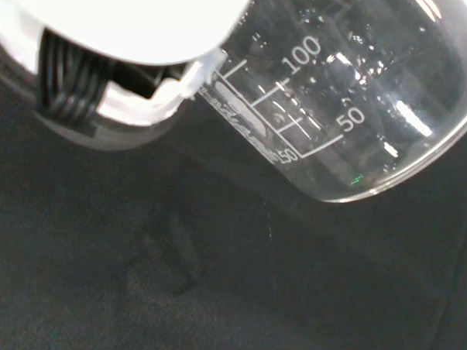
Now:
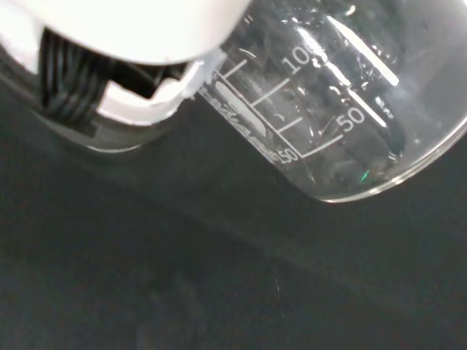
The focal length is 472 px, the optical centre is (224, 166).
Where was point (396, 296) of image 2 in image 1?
[375, 246]
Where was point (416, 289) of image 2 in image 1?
[392, 239]
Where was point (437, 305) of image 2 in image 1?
[408, 255]
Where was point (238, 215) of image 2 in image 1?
[238, 158]
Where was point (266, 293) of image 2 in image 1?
[258, 238]
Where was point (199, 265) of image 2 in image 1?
[196, 209]
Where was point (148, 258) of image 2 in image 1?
[143, 198]
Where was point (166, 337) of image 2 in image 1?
[159, 280]
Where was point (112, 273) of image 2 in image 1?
[105, 213]
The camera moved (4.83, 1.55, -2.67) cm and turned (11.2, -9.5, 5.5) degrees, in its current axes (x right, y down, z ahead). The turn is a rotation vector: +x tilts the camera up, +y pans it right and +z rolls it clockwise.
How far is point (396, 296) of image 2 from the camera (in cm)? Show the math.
Match in image 1: (375, 246)
Lens distortion: small
Without the rotation = (375, 246) rotated by (-11.2, 9.5, -5.5) degrees = (491, 334)
Shift in x = 491 − 396 = 95 px
Pixels from centre = 491 − 224 = 267 px
Depth = (focal length × move right − pixels from centre × move ahead) ÷ shift = (472 × 4.83 − 267 × (-2.67)) ÷ 95 = (2279.76 − (-712.89)) ÷ 95 = 2992.65 ÷ 95 = 31.5 cm
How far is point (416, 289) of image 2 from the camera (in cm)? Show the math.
Match in image 1: (392, 239)
Lens distortion: small
Without the rotation = (392, 239) rotated by (-11.2, 9.5, -5.5) degrees = (510, 325)
Shift in x = 510 − 416 = 94 px
Pixels from centre = 510 − 224 = 286 px
Depth = (focal length × move right − pixels from centre × move ahead) ÷ shift = (472 × 4.83 − 286 × (-2.67)) ÷ 94 = (2279.76 − (-763.62)) ÷ 94 = 3043.38 ÷ 94 = 32.4 cm
